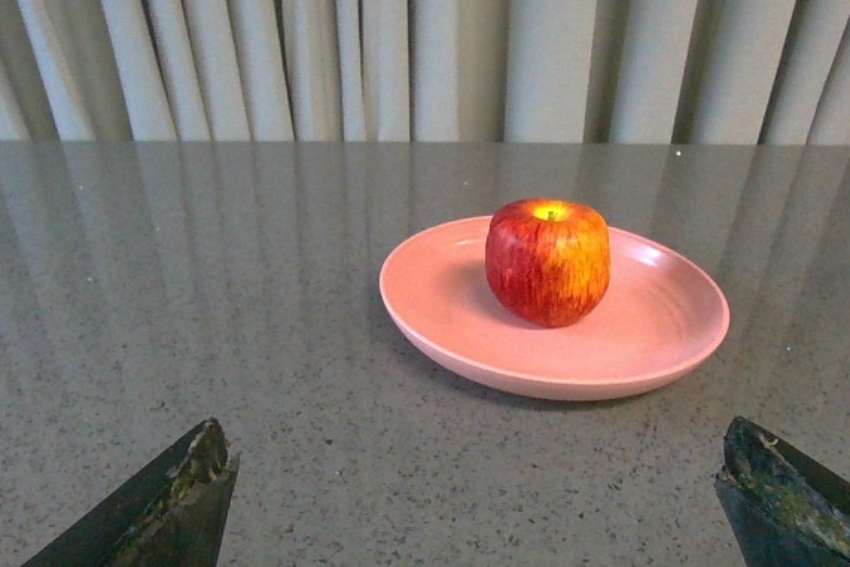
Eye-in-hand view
Q1. I need the width of the apple @ x=547, y=244. Answer in mm. Roughly is fine. Digits only.
A1. 66

Q2. depth from camera for the plate @ x=658, y=322
Answer in mm. Roughly is fine. Digits only.
A2. 343

Q3. what's the real distance the plate @ x=658, y=322 to the apple @ x=547, y=244
Answer in mm. Roughly is fine. Digits only.
A3. 92

